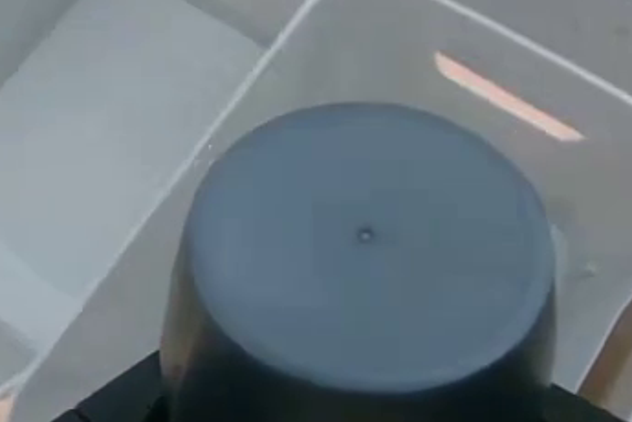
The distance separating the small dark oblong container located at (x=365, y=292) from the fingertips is 1.8 inches.
